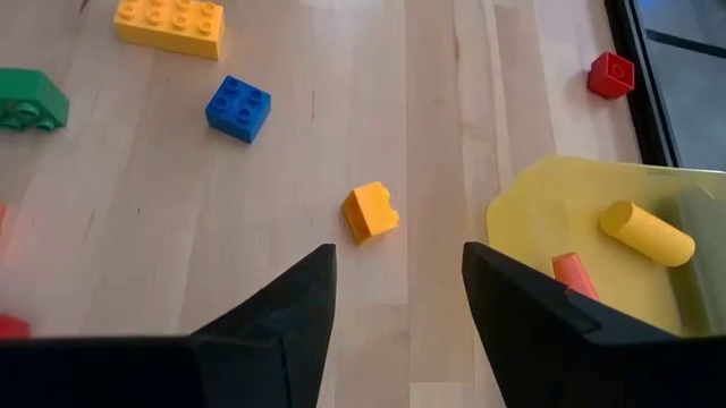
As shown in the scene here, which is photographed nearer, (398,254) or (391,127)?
(398,254)

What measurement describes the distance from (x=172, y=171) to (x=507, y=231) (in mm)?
241

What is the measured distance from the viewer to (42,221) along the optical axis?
20.8 centimetres

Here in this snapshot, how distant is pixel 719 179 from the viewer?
272 mm

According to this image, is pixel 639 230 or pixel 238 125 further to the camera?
pixel 639 230

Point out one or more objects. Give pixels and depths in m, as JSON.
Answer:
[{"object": "small orange block", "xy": [371, 212], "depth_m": 0.229}, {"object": "yellow bin", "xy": [590, 215], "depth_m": 0.308}]

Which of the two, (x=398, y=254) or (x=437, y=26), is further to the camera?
(x=437, y=26)

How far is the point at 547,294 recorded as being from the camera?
2.88 inches

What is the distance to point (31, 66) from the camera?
23.2 cm

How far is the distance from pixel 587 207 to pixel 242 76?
295 mm

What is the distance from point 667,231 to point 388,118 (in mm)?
235

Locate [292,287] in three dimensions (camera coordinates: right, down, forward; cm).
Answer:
(-1.4, 1.7, 7.5)

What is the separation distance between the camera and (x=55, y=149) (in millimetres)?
221

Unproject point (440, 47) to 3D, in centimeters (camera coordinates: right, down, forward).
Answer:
(7.0, -14.0, 32.8)

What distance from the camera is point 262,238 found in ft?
0.78

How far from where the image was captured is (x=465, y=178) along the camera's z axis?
291mm

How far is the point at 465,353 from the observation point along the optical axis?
24.8 centimetres

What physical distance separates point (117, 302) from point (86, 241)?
0.131ft
